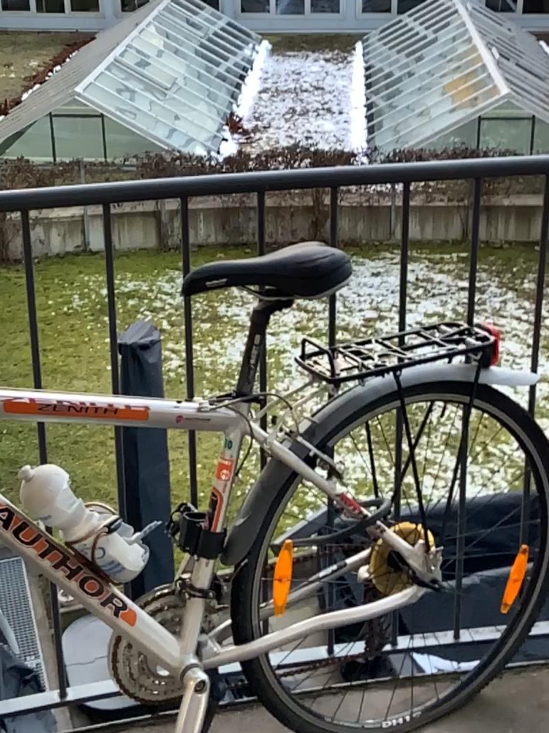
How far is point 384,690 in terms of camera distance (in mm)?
2203

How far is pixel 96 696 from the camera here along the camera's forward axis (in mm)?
2150

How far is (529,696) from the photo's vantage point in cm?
221

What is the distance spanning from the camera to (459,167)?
1.88 metres

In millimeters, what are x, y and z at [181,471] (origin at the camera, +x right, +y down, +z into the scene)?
(-144, 162, 1805)

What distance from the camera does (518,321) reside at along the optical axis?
6.62ft

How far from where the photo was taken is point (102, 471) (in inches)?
69.0

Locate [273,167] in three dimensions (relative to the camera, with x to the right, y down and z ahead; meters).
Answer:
(0.00, -0.33, 1.83)

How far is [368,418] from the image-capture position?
1.95 meters

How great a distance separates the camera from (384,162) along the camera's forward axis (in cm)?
188

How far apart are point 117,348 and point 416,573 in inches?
29.4

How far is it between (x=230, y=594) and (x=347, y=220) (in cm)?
65

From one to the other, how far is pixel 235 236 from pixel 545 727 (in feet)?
3.49

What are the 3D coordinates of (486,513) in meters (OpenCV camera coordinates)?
(0.40, 0.28, 2.18)

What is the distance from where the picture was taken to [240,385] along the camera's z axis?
180 cm
